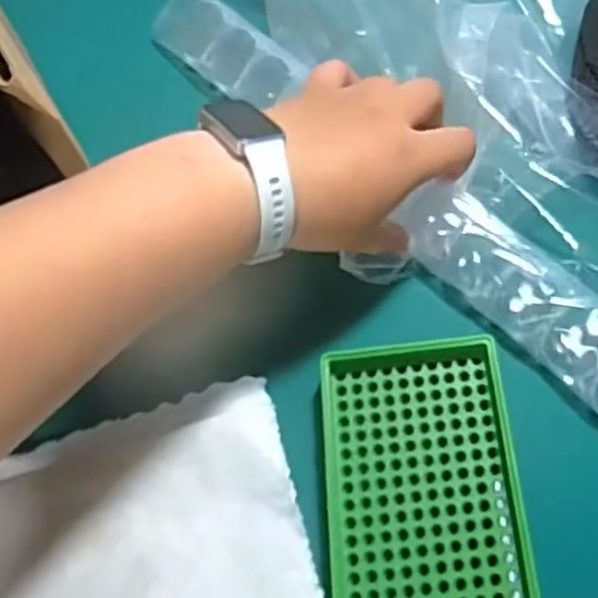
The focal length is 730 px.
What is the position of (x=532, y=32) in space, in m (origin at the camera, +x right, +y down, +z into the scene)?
(0.142, -0.163, 0.418)

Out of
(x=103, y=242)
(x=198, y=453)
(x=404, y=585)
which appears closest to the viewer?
(x=103, y=242)

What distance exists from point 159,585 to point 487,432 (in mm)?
165

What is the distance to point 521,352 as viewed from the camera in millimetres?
388

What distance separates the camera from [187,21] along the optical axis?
47.6cm

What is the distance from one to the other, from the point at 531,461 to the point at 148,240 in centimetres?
23.4

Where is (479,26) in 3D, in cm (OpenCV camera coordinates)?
(10.1, -15.3, 38.7)

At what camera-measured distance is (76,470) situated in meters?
0.391

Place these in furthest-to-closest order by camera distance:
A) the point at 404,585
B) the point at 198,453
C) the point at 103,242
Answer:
1. the point at 198,453
2. the point at 404,585
3. the point at 103,242

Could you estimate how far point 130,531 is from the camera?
0.377 m

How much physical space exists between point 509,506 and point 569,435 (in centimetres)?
6.2

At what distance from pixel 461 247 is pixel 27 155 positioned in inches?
9.35

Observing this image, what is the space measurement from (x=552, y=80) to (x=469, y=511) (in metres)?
0.248

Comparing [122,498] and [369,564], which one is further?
[122,498]

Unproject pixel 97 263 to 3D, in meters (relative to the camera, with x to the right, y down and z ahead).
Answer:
(-0.071, -0.015, 0.285)

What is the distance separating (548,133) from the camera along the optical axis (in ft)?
1.357

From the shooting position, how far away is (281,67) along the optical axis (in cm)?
44.1

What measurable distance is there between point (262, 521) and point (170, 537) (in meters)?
0.043

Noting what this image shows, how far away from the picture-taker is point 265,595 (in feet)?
1.152

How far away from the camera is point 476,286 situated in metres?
0.392

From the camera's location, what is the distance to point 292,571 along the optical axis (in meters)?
0.352

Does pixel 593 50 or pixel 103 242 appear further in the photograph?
pixel 593 50

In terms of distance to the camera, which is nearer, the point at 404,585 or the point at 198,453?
the point at 404,585
